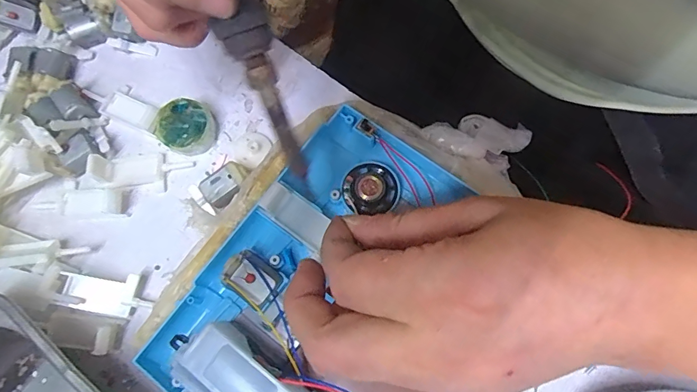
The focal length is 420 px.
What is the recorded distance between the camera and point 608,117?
30.1cm

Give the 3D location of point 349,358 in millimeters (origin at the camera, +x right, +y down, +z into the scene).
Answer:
(0, 56, 146)

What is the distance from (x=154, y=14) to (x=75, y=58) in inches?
6.12

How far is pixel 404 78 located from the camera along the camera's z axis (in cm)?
35.6

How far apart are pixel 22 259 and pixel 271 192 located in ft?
0.487

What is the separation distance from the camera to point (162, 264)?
0.250 meters

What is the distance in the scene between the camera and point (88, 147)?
0.837 feet

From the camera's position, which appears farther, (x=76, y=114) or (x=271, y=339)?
(x=76, y=114)

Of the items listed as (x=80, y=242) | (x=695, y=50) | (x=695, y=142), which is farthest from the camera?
(x=695, y=142)

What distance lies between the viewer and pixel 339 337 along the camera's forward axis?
0.147 meters

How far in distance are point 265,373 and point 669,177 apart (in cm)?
33.6

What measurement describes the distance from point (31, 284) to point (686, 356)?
11.86 inches

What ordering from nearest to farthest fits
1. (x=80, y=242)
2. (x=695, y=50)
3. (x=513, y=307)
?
1. (x=513, y=307)
2. (x=695, y=50)
3. (x=80, y=242)

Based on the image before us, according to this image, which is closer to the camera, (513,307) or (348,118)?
(513,307)

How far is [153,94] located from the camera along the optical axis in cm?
28.0

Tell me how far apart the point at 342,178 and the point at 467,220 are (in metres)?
0.083

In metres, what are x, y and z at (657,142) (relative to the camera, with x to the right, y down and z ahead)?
(0.228, -0.040, 0.310)

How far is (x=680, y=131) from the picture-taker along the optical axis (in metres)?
0.309

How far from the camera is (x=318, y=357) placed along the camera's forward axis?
0.489 feet

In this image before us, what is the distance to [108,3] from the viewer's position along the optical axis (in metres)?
0.282

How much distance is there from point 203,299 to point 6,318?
0.313 ft

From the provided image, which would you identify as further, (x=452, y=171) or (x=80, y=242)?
(x=80, y=242)

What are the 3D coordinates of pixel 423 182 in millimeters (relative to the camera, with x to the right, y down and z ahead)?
(39, -7, 222)
